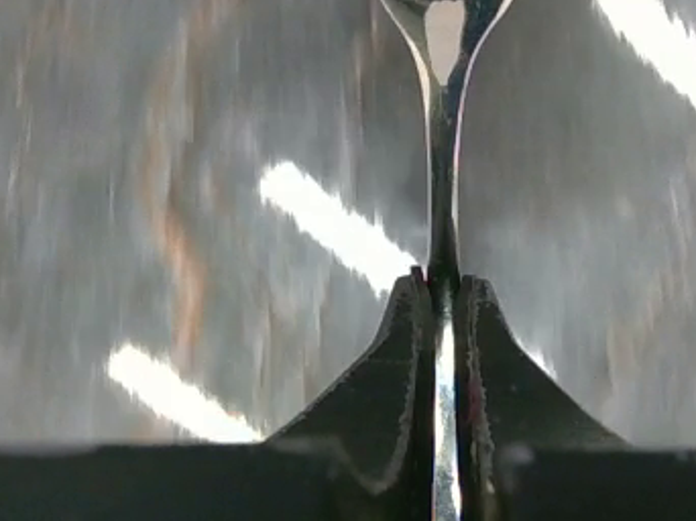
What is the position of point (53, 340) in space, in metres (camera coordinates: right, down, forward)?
(-0.068, 0.018, 0.200)

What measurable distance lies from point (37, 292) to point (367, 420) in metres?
0.13

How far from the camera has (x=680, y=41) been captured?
0.14m

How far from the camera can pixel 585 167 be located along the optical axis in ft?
0.52

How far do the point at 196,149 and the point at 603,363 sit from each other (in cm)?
10.1

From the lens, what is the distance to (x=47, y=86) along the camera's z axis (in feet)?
0.56

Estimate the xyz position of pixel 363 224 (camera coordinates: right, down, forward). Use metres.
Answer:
(0.004, -0.008, 0.171)

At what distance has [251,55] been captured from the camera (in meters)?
0.16

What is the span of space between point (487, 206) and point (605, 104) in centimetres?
3.2

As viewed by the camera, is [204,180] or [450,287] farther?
[204,180]

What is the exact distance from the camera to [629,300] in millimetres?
169

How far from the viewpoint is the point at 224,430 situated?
204 millimetres

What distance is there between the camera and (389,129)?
0.527ft

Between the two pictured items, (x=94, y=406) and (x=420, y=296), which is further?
(x=94, y=406)

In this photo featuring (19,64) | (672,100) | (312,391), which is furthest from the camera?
(312,391)

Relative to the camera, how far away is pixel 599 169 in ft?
0.52

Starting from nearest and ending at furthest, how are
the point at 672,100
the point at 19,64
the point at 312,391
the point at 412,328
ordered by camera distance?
the point at 412,328, the point at 672,100, the point at 19,64, the point at 312,391

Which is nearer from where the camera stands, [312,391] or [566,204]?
[566,204]

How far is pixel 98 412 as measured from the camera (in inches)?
8.17

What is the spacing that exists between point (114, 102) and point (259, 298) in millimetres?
52

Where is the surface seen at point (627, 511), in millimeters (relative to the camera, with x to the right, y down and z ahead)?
(12, 10, 32)

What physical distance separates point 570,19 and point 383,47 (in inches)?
1.44
